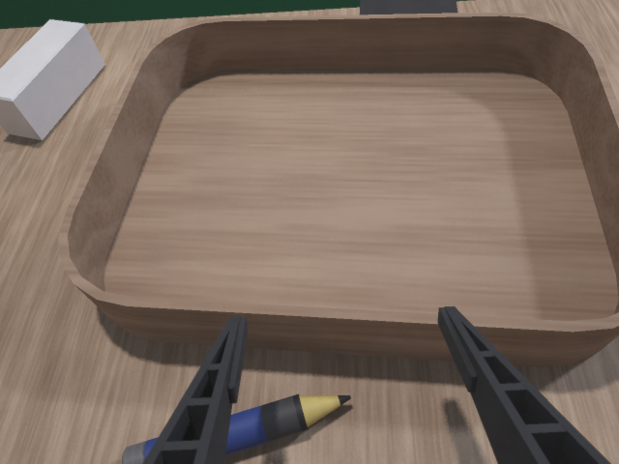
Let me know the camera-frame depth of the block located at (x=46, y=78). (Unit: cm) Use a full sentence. The block located at (x=46, y=78) appears at a camera distance of 29.7 centimetres.
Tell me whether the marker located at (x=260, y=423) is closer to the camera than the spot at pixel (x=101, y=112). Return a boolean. True
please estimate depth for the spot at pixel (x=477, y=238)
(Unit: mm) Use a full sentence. The spot at pixel (x=477, y=238) is at a depth of 235 millimetres.
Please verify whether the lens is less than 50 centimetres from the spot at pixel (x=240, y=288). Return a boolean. True
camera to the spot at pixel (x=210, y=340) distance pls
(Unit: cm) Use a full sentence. Along the camera's viewing axis, the spot at pixel (x=210, y=340) is 21.2 centimetres out.
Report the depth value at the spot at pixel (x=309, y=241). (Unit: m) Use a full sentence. The z-distance from the camera to the spot at pixel (x=309, y=241) is 0.242 metres.
